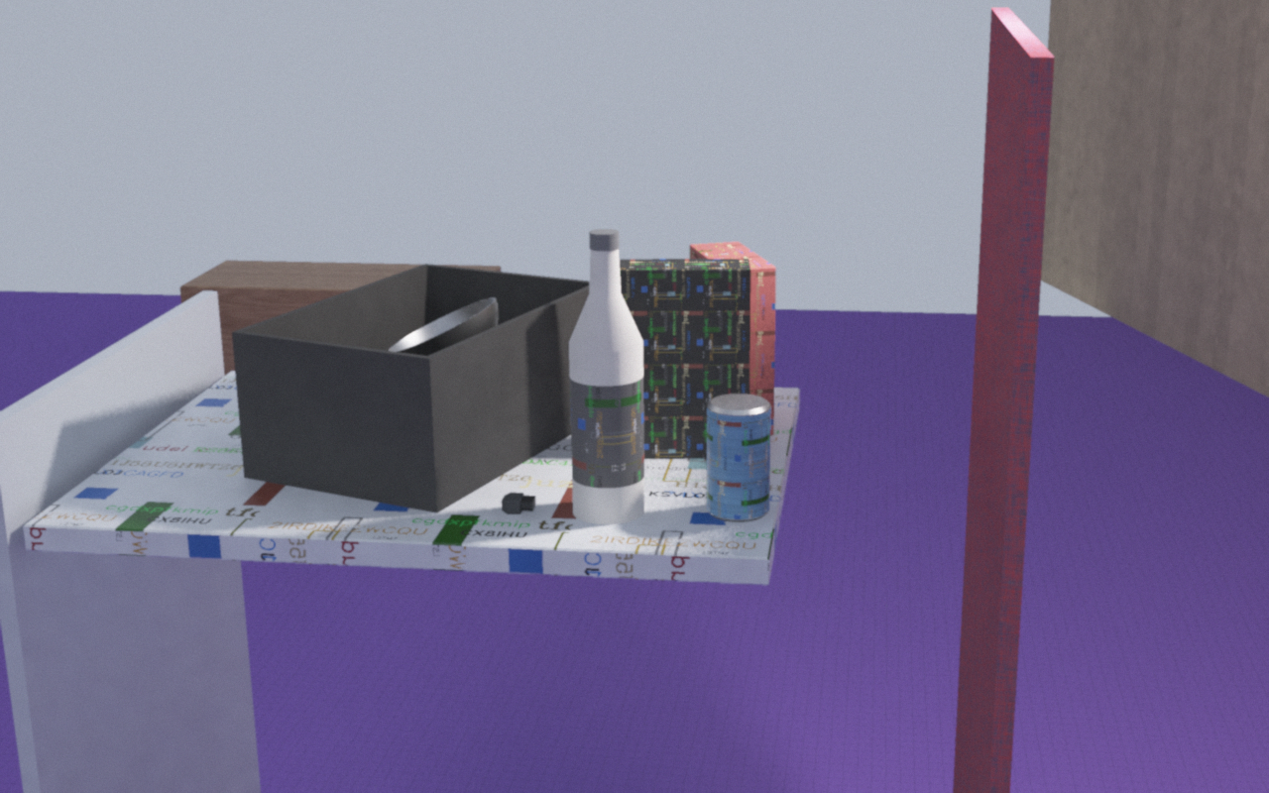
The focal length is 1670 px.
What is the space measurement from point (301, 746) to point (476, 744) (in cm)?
33.7

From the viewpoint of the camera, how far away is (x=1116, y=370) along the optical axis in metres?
5.64

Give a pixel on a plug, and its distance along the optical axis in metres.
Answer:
(518, 503), 1.762 metres

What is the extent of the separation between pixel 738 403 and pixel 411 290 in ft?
1.90

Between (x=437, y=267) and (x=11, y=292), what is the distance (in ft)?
17.47

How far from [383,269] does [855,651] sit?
2031 mm

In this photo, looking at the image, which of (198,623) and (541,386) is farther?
(198,623)

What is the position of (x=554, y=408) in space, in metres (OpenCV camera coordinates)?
(-0.094, 0.015, 1.977)

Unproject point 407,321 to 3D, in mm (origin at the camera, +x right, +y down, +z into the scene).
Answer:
(-288, -95, 2128)

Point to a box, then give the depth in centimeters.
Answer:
(688, 344), 189.3 centimeters

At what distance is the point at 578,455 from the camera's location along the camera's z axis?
1.73 m

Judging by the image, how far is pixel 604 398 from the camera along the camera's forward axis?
5.569ft

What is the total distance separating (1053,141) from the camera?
671.5 centimetres

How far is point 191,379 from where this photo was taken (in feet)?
7.26

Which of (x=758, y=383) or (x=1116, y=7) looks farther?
(x=1116, y=7)

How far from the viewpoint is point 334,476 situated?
1827 millimetres

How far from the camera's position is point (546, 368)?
1948 millimetres

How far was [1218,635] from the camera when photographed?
143.91 inches

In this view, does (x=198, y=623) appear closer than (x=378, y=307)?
No
